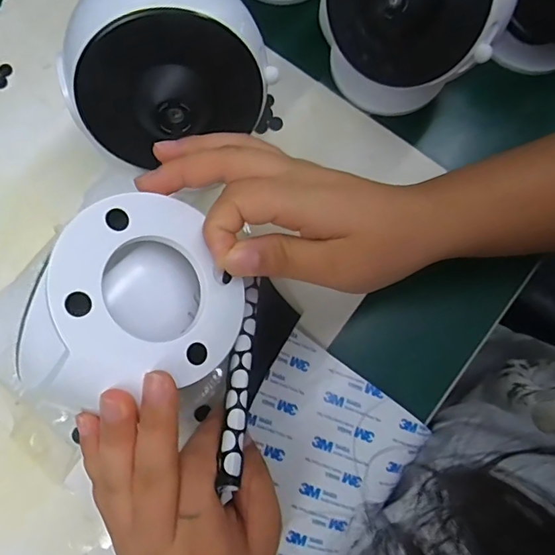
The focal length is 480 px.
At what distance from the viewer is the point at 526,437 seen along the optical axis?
0.832 ft

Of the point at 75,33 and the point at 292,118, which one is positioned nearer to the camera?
the point at 75,33

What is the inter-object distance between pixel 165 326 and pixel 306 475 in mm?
136

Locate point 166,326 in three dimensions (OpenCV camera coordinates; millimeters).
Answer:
(-52, 23, 225)

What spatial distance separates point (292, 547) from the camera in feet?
0.92

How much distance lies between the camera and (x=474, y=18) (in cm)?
25.7

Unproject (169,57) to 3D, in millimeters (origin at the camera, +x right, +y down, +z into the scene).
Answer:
(-58, -118, 256)

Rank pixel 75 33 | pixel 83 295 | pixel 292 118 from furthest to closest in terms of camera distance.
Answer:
pixel 292 118
pixel 75 33
pixel 83 295

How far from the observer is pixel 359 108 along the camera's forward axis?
0.35 meters

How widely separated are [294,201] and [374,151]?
159 mm

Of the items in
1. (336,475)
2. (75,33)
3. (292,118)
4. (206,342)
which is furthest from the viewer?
(292,118)

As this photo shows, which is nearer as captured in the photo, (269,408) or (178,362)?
(178,362)

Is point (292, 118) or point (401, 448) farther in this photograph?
point (292, 118)

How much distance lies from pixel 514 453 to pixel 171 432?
184 millimetres

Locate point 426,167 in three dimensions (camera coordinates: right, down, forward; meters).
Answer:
(0.106, -0.078, 0.341)

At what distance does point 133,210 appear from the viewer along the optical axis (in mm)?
209

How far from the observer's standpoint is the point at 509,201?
26.6 centimetres

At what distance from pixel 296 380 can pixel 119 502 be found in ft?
0.44

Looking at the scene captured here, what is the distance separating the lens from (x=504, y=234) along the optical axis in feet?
0.90

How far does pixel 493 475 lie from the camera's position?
0.860ft

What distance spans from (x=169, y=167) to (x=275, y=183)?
49 millimetres

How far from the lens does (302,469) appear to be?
29.0cm

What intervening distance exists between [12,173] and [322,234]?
0.25m
